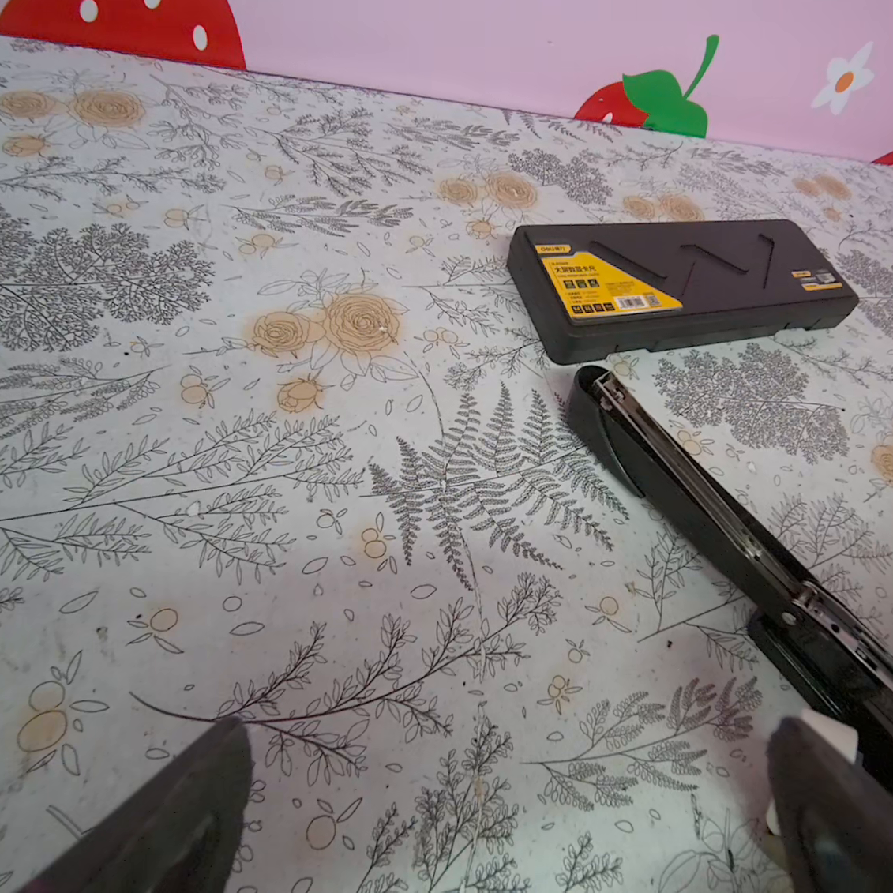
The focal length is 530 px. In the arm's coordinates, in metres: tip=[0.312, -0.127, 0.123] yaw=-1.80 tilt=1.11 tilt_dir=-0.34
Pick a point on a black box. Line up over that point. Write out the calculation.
Black box: at (658, 286)
Spot straight below the gripper: (435, 804)
Error right in the picture ≈ 0.117 m
Error up in the picture ≈ 0.254 m
Picture right, in the arm's axes = (cos(yaw), sin(yaw)) = (cos(-1.80), sin(-1.80)) = (-0.227, -0.974)
Picture up, in the arm's axes = (-sin(yaw), cos(yaw)) = (0.974, -0.227)
Move = error right × picture right + error up × picture up = 0.117 × (-0.227, -0.974) + 0.254 × (0.974, -0.227) = (0.221, -0.172) m
Target = tip + move = (0.312, -0.127) + (0.221, -0.172) = (0.533, -0.299) m
Length of the move = √(0.221² + (-0.172)²) = 0.280 m
Lined up to begin with (within 0.02 m)? 0.280 ≥ 0.02, so no
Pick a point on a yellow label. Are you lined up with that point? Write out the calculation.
Yellow label: at (595, 289)
Spot straight below the gripper: (435, 804)
Error right in the picture ≈ 0.073 m
Error up in the picture ≈ 0.238 m
Picture right, in the arm's axes = (cos(yaw), sin(yaw)) = (cos(-1.80), sin(-1.80)) = (-0.227, -0.974)
Picture up, in the arm's axes = (-sin(yaw), cos(yaw)) = (0.974, -0.227)
Move = error right × picture right + error up × picture up = 0.073 × (-0.227, -0.974) + 0.238 × (0.974, -0.227) = (0.215, -0.125) m
Target = tip + move = (0.312, -0.127) + (0.215, -0.125) = (0.527, -0.252) m
Length of the move = √(0.215² + (-0.125)²) = 0.249 m
Lined up (within 0.02 m)? 0.249 ≥ 0.02, so no
